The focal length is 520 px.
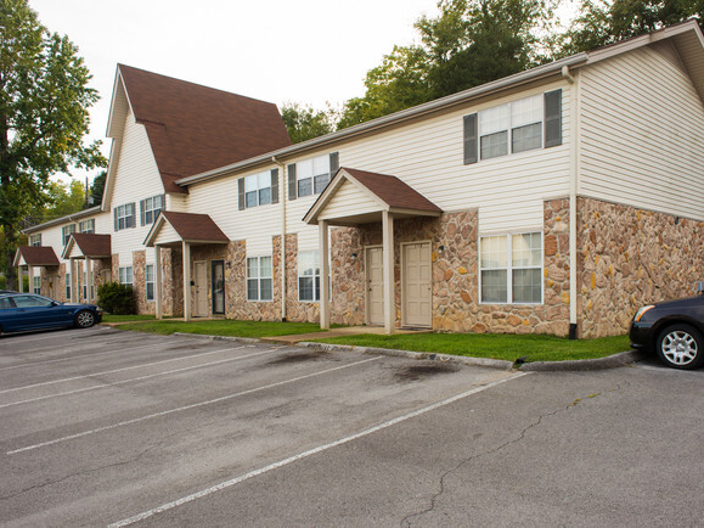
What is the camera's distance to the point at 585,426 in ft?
18.0

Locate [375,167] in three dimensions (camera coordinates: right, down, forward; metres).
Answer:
(0.68, -2.85, 15.43)

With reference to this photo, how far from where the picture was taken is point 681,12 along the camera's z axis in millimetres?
25609

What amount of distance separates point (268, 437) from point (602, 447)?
3394mm

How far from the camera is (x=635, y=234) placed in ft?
41.1

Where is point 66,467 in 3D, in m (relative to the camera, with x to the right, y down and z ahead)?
(-2.78, 1.98, 5.19)

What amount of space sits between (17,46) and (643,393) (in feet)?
110

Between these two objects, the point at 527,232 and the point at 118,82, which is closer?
the point at 527,232

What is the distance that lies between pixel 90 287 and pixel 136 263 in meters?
4.57

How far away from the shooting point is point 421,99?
113 feet

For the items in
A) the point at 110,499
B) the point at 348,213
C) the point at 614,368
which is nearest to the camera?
the point at 110,499

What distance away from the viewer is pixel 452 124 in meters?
13.3

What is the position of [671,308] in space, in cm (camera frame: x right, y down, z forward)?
(518, 72, 834)

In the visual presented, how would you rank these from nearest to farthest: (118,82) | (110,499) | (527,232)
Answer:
(110,499) → (527,232) → (118,82)

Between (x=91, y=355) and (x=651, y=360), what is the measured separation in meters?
12.1

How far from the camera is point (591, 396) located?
6.65 metres

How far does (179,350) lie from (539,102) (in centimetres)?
1013

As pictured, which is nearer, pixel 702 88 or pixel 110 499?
pixel 110 499

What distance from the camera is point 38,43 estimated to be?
96.5 ft

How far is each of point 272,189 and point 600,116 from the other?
1122 cm

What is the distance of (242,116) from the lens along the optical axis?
95.7ft

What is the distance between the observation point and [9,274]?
32.1 metres

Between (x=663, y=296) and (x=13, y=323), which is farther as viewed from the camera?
(x=13, y=323)
